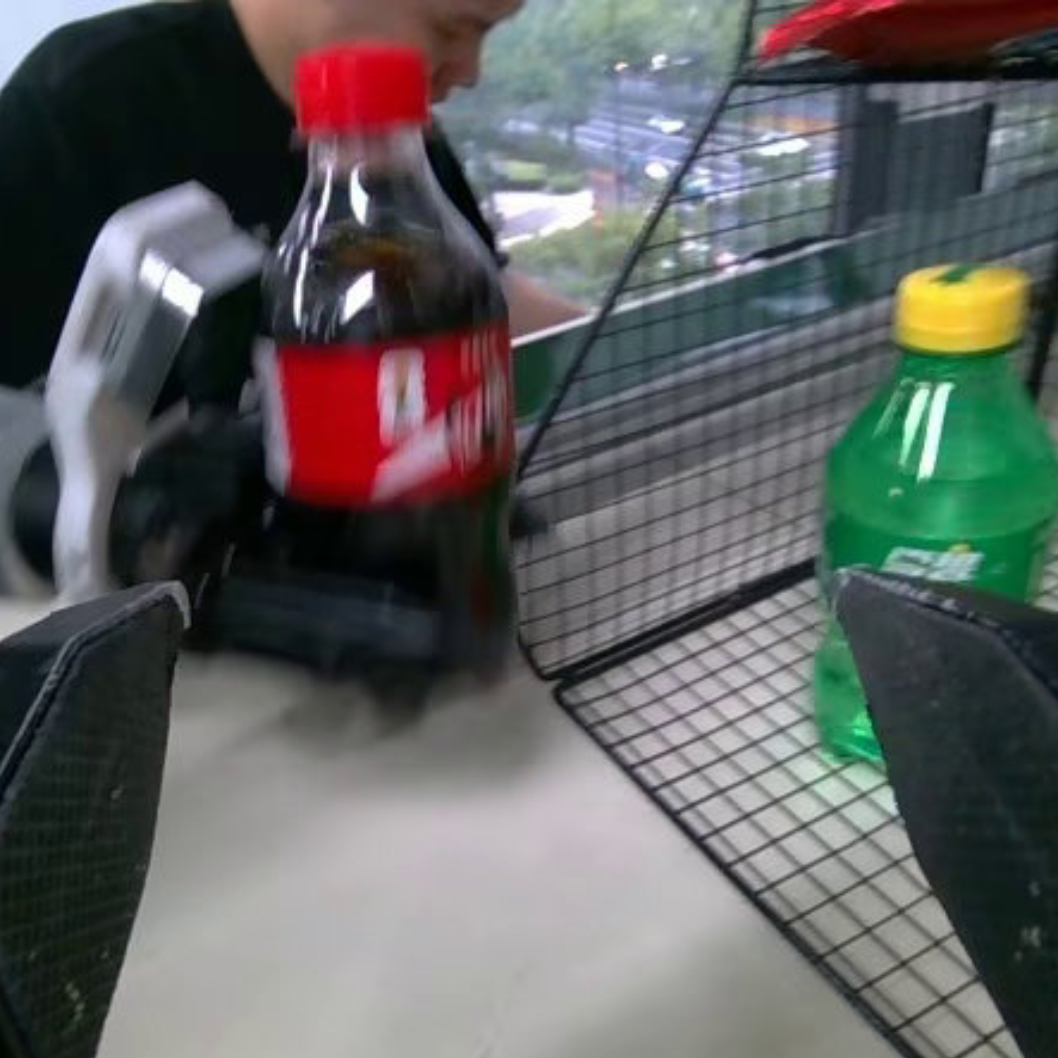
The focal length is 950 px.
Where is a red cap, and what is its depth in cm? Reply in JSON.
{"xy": [349, 84], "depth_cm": 19.8}
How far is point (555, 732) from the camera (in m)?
0.33
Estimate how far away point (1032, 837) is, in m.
0.07
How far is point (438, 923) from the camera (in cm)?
27.1
